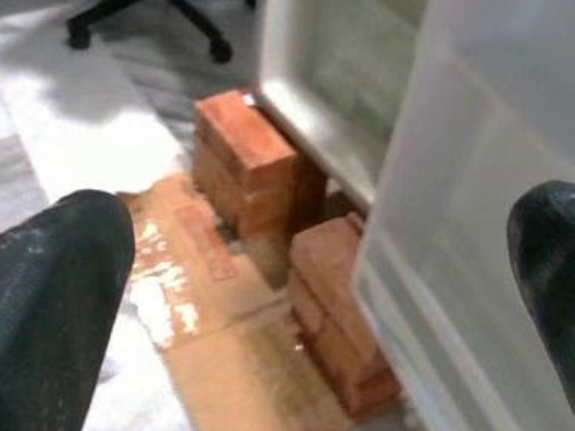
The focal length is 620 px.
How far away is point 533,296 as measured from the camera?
0.095 meters

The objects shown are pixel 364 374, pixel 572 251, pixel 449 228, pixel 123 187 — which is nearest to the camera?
pixel 572 251

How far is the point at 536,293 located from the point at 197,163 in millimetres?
1072

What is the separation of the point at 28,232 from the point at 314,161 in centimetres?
89.3

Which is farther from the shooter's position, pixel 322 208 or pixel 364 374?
pixel 322 208

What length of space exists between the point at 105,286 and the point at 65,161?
1.197 metres

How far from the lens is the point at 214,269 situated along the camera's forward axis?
41.04 inches

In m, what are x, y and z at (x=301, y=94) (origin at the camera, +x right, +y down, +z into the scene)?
(0.023, -0.205, 1.040)

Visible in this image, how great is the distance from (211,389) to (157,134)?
1.967 ft

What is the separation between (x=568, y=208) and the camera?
0.286 feet

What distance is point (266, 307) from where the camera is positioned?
3.270 feet

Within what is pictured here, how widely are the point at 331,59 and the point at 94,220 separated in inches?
37.71

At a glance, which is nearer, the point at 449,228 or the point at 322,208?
the point at 449,228

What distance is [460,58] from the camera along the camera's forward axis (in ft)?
1.507

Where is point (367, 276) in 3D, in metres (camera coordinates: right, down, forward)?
(0.087, 0.067, 0.671)

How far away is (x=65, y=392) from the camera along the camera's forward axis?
7.4cm

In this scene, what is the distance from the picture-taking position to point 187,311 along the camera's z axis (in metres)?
0.981

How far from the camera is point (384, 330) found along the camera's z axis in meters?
0.657

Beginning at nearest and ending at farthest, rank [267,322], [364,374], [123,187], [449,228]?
[449,228] → [364,374] → [267,322] → [123,187]

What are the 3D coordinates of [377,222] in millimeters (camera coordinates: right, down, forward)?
(91, 7, 626)

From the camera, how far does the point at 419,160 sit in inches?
21.15

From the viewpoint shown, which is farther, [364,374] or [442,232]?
[364,374]

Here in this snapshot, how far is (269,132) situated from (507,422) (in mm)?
645
